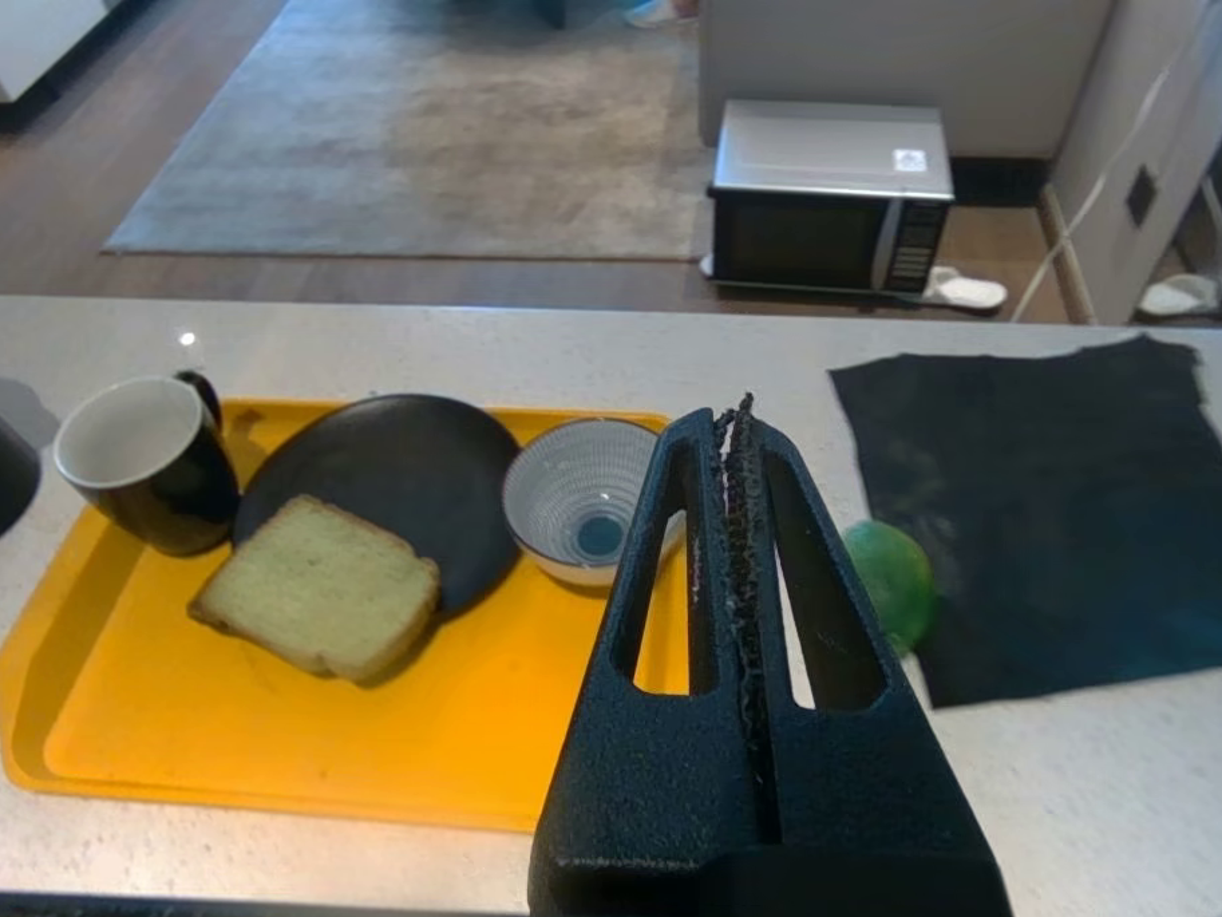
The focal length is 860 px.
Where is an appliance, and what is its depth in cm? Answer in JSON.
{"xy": [833, 192], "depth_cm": 166.7}
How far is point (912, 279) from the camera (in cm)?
179.0
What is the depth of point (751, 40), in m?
1.783
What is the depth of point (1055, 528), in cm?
54.7
